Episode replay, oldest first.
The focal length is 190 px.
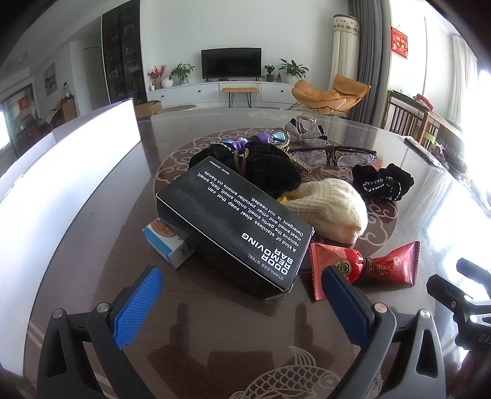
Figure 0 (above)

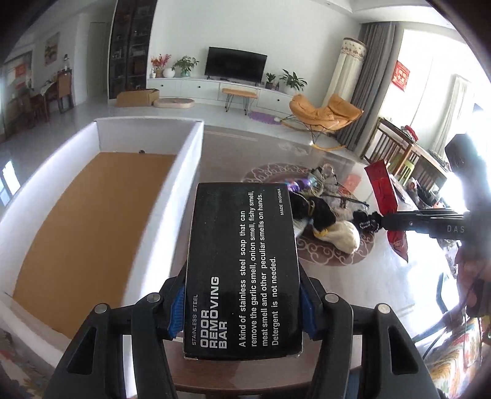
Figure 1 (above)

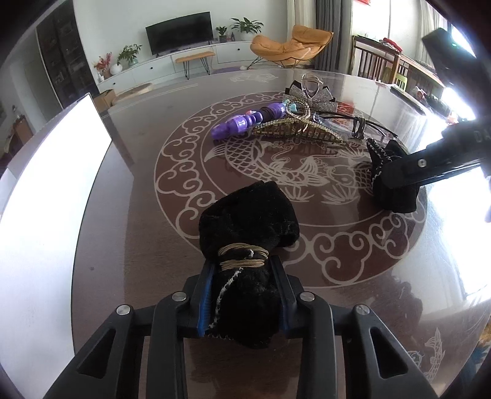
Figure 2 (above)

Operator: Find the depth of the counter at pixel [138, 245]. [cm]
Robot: approx. 15 centimeters
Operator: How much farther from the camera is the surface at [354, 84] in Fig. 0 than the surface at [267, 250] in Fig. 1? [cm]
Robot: 142 centimeters
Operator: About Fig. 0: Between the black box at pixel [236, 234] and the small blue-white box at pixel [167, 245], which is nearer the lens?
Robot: the black box
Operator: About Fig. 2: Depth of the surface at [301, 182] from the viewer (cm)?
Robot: approx. 17 centimeters
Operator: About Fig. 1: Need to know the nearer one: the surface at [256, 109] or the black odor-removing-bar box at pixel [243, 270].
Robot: the black odor-removing-bar box at pixel [243, 270]
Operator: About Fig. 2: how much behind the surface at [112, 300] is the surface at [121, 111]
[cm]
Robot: approx. 22 centimeters
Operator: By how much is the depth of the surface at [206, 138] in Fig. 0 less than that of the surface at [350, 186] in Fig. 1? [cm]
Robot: 19 centimeters
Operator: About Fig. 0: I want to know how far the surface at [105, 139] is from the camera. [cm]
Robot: approx. 24 centimeters
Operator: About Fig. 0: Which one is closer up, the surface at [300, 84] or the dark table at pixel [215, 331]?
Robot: the dark table at pixel [215, 331]
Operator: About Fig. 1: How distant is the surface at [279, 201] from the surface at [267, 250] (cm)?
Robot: approx. 3 centimeters
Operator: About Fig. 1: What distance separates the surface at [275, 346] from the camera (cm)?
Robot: approx. 7 centimeters
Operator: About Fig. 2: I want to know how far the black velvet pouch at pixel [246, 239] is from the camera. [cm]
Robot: approx. 11 centimeters
